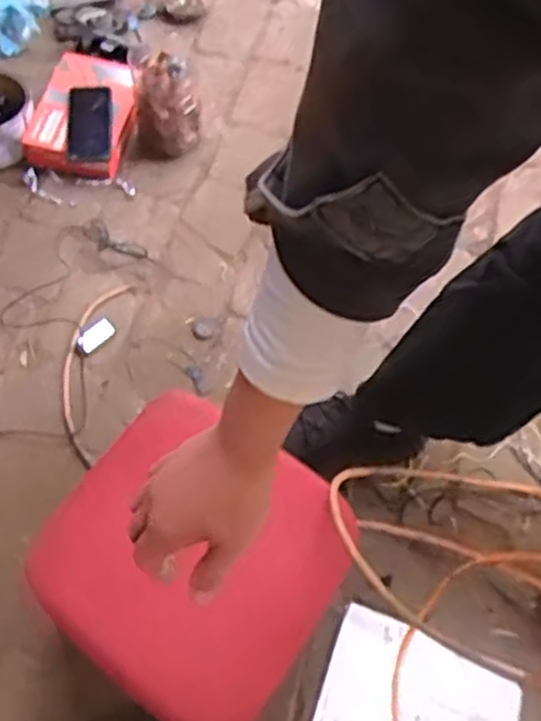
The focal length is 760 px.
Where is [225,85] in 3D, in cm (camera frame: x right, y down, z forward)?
(-8.0, -49.2, 131.5)

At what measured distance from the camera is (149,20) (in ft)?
4.34

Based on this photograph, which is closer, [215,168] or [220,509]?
[220,509]

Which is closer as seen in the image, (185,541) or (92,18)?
(185,541)

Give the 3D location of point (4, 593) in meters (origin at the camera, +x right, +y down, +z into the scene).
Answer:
(-0.310, 0.267, 0.914)

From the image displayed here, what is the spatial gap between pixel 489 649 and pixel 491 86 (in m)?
0.79

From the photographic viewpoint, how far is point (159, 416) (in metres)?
0.80

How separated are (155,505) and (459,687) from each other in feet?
1.83

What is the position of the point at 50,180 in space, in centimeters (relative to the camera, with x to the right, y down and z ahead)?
(-33.9, -27.6, 113.2)

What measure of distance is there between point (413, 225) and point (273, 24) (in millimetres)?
1207

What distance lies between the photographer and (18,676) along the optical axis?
2.887 feet

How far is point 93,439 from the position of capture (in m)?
1.00

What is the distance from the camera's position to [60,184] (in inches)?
44.76

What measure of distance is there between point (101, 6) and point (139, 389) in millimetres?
769

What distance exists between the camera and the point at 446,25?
286mm

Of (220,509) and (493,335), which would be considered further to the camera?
(493,335)

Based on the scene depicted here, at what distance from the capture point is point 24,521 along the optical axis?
952 millimetres

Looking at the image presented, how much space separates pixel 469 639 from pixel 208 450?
581mm

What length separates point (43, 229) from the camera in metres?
1.10

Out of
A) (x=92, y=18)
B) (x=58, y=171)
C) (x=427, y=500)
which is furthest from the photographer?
(x=92, y=18)

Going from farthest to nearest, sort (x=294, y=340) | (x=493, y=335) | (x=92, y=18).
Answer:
(x=92, y=18) → (x=493, y=335) → (x=294, y=340)

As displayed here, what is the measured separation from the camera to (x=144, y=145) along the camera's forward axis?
1173mm

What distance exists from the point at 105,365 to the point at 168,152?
383 millimetres
